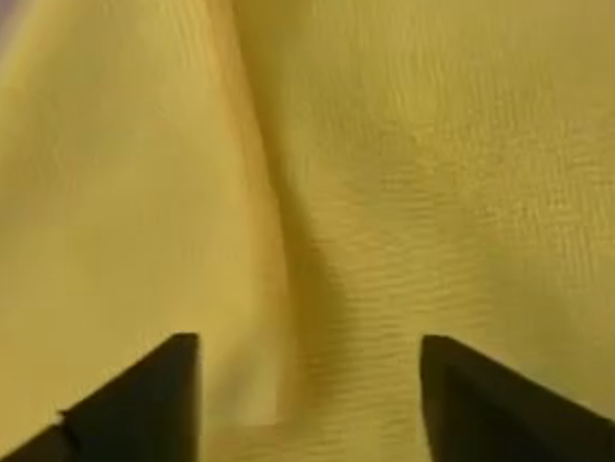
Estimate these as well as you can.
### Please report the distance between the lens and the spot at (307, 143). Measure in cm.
13.8 cm

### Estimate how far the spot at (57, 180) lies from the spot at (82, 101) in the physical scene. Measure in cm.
1.7 cm

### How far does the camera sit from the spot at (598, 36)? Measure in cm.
13.5 cm

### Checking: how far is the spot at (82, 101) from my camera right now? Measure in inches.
5.4 in

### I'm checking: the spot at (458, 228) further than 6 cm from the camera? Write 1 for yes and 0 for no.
1

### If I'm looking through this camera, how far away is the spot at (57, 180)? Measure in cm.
14.1 cm

